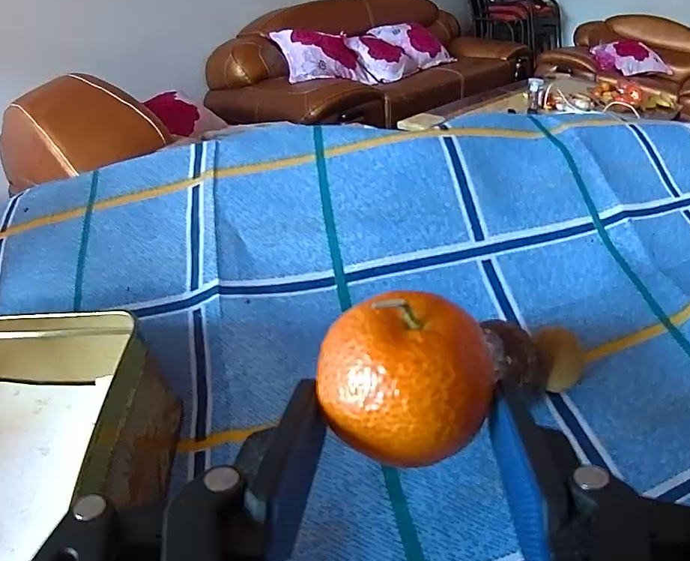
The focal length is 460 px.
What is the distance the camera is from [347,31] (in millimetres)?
2508

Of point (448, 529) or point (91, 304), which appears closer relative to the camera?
point (448, 529)

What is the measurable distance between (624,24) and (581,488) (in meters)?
3.877

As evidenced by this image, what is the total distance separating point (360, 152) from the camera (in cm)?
26.3

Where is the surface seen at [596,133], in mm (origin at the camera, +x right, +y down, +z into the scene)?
(173, -103, 272)

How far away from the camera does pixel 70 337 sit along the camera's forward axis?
0.612ft

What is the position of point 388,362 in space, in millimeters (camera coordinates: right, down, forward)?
(9, 18, 98)

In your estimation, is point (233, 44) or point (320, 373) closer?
point (320, 373)

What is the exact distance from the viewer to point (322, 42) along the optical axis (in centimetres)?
214.1

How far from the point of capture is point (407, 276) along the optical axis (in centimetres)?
23.4

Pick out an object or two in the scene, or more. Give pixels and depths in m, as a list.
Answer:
- orange mandarin (405, 376): 0.096 m

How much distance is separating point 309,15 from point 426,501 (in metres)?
2.805

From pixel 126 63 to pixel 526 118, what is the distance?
93.89 inches

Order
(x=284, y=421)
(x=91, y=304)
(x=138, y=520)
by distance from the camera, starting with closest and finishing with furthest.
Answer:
(x=138, y=520), (x=284, y=421), (x=91, y=304)

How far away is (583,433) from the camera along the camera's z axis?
0.525 ft

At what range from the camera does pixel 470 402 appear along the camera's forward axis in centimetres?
9.7

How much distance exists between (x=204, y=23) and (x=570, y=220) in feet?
8.554

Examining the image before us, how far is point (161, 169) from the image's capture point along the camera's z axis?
0.897 feet
